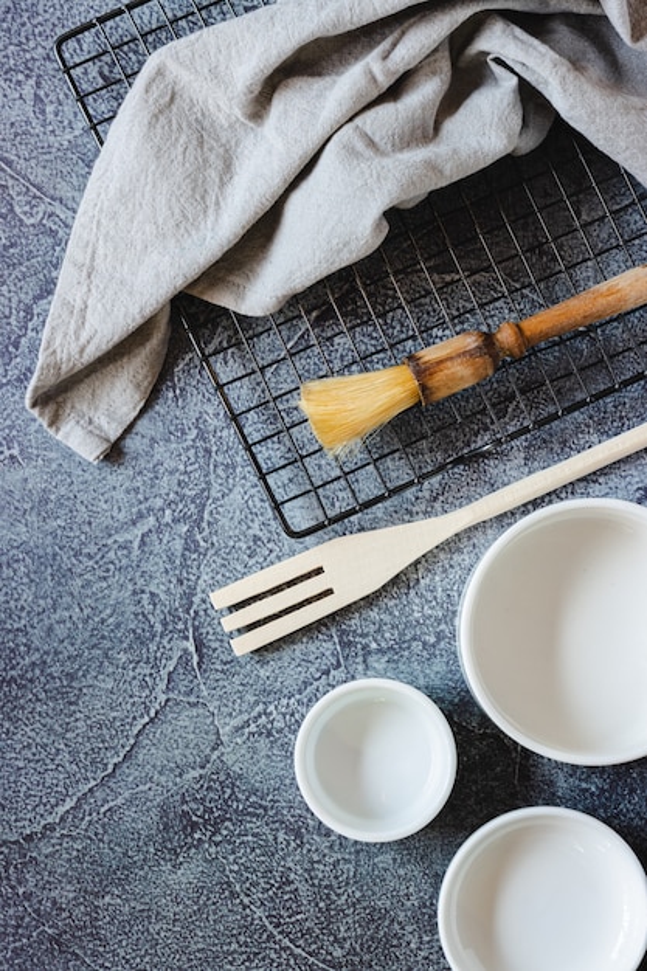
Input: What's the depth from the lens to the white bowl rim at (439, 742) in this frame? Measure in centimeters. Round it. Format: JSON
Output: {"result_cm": 91}
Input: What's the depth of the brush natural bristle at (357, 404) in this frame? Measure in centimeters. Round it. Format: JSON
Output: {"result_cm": 89}
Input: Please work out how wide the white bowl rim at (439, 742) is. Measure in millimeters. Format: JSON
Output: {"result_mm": 80}
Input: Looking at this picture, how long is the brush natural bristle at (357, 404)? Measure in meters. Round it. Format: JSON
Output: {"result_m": 0.05}
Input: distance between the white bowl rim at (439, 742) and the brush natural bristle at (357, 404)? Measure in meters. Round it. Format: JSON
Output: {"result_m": 0.17}
